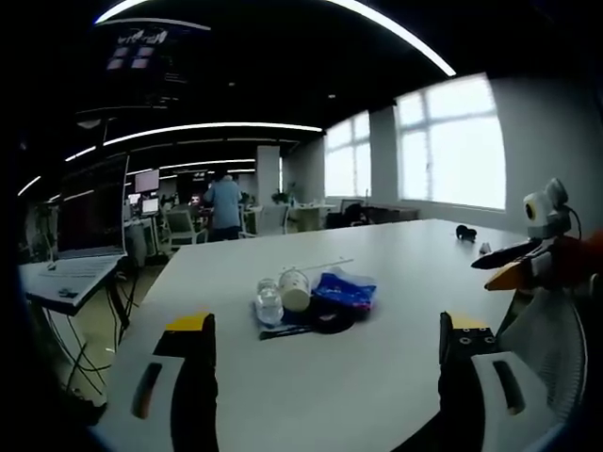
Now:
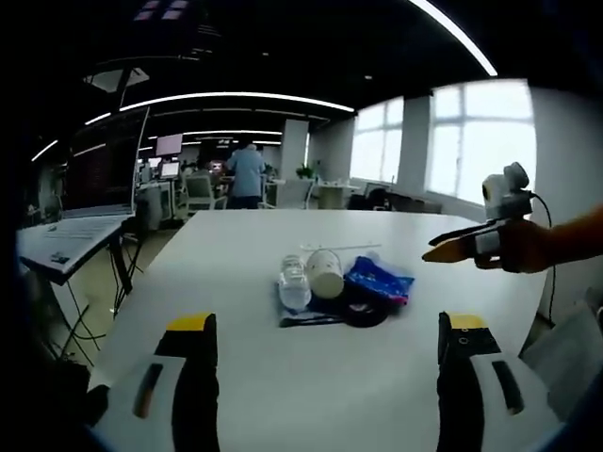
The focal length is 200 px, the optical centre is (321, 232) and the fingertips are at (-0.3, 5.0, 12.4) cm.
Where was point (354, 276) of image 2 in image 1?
[321, 290]
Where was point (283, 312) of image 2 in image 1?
[261, 326]
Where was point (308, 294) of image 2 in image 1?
[281, 310]
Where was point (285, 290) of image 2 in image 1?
[262, 308]
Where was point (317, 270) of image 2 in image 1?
[285, 289]
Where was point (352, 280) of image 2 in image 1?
[319, 294]
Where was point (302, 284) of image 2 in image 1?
[276, 302]
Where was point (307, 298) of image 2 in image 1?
[281, 313]
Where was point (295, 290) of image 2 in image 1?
[270, 308]
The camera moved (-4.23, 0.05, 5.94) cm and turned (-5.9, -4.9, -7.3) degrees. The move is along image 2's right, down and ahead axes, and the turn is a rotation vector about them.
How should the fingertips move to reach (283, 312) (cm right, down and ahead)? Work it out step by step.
In image 1: (261, 326)
Lens distortion: too large to triangulate
Estimated depth ≈ 30.5 cm
Right of the camera ≈ -6.2 cm
Down from the camera ≈ 13.1 cm
Offset = (right, down, depth) - fingertips = (-6.2, 13.1, 30.5) - (-0.3, 5.0, 12.4) = (-5.9, 8.1, 18.1) cm
Would closing now pinch that exact spot? no
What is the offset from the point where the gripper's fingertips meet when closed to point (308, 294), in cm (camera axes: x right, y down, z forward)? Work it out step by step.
In image 1: (281, 310)
Lens distortion: too large to triangulate
Estimated depth ≈ 32.3 cm
Right of the camera ≈ -2.1 cm
Down from the camera ≈ 10.4 cm
Offset = (right, down, depth) - fingertips = (-2.1, 10.4, 32.3) - (-0.3, 5.0, 12.4) = (-1.8, 5.4, 19.9) cm
Would closing now pinch that exact spot? no
